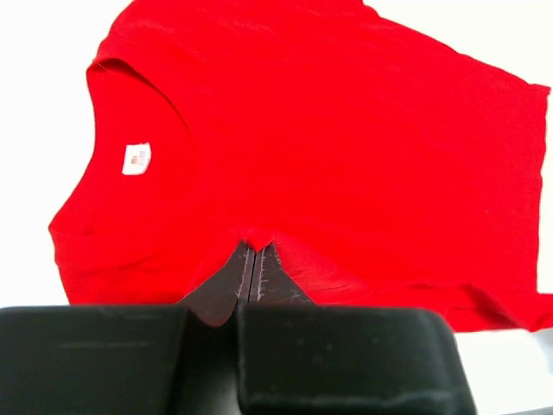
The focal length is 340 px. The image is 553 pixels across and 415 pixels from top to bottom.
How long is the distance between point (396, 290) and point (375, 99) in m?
0.22

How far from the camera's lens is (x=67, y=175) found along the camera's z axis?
269 mm

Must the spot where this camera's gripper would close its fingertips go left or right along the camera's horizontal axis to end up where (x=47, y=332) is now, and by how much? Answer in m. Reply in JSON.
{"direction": "left", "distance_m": 0.017}

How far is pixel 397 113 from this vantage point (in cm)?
40.7

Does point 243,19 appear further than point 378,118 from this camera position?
No

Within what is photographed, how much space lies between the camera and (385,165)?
1.292ft

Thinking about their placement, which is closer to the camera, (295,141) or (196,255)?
(196,255)

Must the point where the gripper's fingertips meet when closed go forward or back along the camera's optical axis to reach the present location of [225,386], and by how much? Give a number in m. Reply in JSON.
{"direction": "back", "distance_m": 0.084}

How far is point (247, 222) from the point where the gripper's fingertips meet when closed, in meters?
0.17

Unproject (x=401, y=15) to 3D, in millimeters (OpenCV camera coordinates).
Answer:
(166, -246, 424)

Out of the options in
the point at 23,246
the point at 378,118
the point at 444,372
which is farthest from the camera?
the point at 378,118

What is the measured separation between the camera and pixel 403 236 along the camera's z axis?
0.40 metres

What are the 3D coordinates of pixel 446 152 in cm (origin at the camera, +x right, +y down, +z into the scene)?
(22.8, -7.5, 43.5)

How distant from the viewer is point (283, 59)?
352 millimetres

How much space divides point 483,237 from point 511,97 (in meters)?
0.22

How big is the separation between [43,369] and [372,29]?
46.1 centimetres

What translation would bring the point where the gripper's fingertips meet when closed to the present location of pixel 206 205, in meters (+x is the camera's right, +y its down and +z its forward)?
(-0.052, -0.022, 0.157)

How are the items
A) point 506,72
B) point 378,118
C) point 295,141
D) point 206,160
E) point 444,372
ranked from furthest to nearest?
point 506,72
point 378,118
point 295,141
point 206,160
point 444,372

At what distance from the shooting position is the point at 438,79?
439 mm

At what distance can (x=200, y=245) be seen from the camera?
0.30m

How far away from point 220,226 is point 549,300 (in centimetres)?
50.7

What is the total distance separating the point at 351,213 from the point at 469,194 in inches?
7.69

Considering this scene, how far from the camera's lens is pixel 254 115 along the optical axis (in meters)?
0.33

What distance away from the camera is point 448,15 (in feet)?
1.50

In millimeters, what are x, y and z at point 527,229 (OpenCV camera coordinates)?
(377, 27, 491)

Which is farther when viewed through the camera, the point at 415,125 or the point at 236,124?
the point at 415,125

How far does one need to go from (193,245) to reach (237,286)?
0.21m
